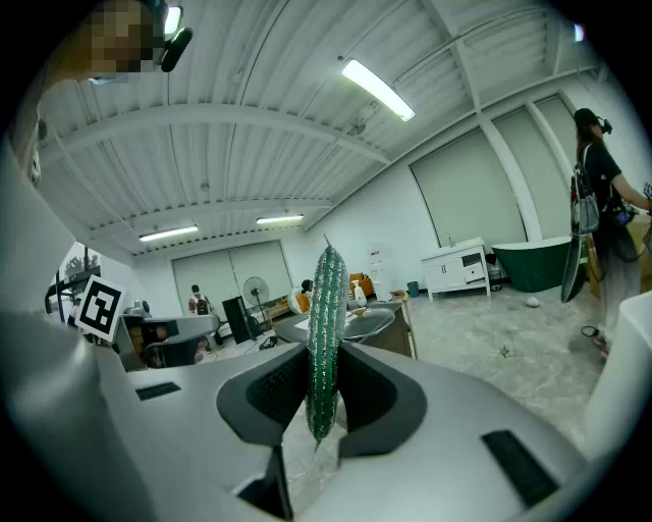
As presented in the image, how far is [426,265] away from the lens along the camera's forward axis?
7.661 ft

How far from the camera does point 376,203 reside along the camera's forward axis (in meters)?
3.361

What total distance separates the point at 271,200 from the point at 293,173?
34.88 inches

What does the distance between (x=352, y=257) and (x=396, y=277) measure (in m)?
1.339

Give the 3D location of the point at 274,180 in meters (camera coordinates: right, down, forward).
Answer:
(-0.962, -1.582, 2.555)

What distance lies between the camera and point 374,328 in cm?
59.5

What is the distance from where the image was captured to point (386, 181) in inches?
119.87

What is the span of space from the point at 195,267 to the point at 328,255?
4.916 metres

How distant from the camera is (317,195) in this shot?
12.018ft

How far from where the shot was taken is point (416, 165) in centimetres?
254.1

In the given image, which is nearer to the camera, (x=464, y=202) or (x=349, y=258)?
(x=464, y=202)

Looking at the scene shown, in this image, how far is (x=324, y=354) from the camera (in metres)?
0.093

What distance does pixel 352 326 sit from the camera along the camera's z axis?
69.2 centimetres

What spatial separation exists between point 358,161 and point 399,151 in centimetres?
86.0

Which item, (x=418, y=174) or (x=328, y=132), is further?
(x=418, y=174)

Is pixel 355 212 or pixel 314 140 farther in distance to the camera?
pixel 355 212

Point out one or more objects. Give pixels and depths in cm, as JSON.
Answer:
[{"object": "lid", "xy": [370, 321], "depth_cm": 68.0}]

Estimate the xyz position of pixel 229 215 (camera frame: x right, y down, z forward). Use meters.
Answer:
(-2.238, -1.173, 3.121)
